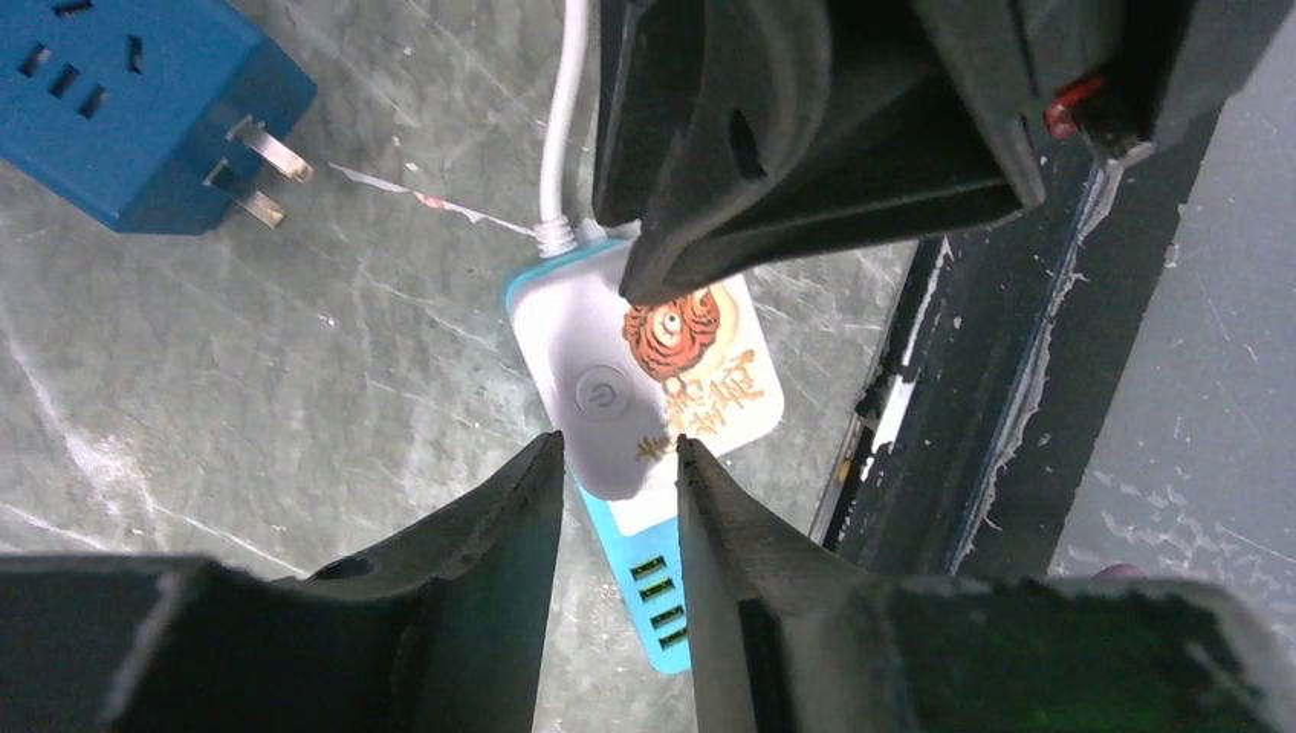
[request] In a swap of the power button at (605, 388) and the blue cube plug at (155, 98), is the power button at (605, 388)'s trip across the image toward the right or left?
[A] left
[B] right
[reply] [A] left
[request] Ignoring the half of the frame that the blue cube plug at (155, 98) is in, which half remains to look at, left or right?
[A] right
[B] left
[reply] [A] right
